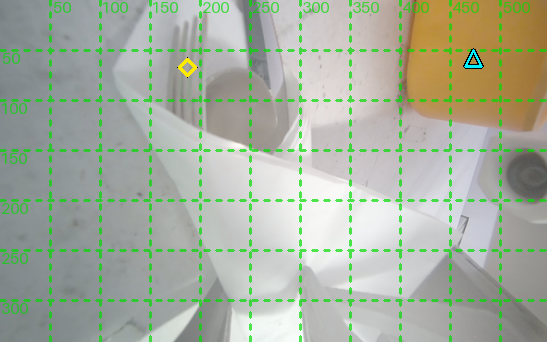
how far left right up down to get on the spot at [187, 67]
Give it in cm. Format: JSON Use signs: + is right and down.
{"right_cm": -2, "down_cm": -9}
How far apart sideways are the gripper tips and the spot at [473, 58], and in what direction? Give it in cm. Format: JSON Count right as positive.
{"right_cm": 11}
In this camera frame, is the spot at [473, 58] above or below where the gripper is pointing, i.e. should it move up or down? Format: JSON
{"estimate": "up"}
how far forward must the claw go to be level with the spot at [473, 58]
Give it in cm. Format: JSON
{"estimate_cm": 5}
